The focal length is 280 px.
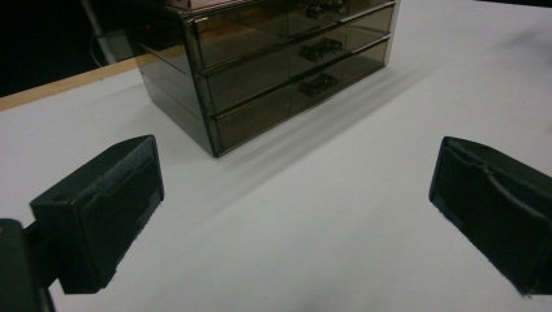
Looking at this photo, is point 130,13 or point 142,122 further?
point 142,122

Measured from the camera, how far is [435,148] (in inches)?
8.45

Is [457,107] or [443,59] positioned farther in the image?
[443,59]

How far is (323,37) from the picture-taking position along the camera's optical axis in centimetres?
23.6

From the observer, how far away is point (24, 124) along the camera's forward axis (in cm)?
28.1

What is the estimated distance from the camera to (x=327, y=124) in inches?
9.78

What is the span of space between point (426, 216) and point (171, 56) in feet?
0.638

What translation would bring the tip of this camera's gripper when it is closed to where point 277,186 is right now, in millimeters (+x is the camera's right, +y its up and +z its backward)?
(-8, -15, -81)

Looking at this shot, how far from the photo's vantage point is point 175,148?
233 mm

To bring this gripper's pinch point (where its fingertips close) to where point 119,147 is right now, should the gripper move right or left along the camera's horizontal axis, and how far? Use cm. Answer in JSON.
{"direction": "left", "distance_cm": 5.4}

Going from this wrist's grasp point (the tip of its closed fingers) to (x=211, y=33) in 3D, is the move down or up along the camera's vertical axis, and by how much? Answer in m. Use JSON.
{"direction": "up", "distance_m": 0.082}

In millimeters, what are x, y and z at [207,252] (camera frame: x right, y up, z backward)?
(-37, -55, -157)

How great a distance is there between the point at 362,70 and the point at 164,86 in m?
0.199

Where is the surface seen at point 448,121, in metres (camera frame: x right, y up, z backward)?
(0.150, 0.029, -0.241)

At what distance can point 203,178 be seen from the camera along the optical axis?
0.204 metres

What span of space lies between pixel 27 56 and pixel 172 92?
4.920 feet

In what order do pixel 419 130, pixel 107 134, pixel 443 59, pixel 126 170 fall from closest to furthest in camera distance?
1. pixel 126 170
2. pixel 419 130
3. pixel 107 134
4. pixel 443 59

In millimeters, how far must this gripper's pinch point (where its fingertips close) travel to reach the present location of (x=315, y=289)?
65

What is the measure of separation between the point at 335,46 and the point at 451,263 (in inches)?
7.42

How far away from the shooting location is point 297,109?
25.6cm

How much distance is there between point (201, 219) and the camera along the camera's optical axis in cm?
17.5

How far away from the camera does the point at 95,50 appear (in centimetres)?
142.1

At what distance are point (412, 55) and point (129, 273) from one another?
0.379 meters

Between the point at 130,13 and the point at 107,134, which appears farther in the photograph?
the point at 107,134

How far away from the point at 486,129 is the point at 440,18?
33.2 cm

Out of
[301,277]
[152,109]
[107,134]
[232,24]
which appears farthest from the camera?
[152,109]

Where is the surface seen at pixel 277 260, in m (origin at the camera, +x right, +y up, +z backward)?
(0.002, -0.057, -0.151)
